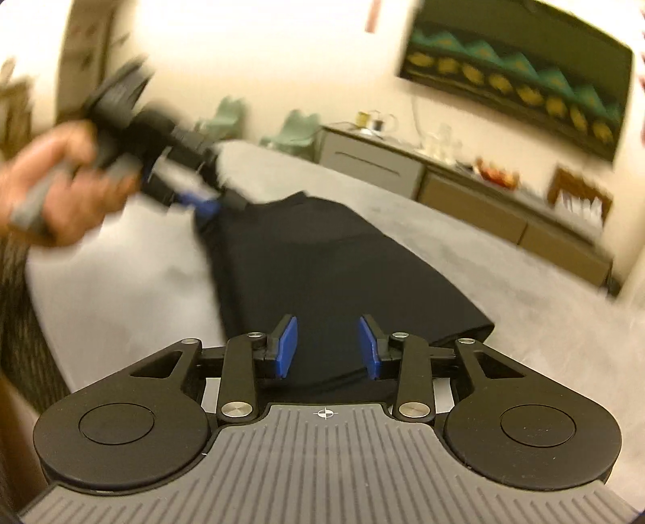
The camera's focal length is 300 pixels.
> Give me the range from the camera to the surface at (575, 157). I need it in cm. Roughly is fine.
125 centimetres
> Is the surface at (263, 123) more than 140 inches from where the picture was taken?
no
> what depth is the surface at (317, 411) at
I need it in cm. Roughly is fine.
6 centimetres
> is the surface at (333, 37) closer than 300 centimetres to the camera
yes
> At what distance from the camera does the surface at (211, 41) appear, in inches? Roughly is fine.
82 inches
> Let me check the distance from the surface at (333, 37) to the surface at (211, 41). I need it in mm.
1286 millimetres
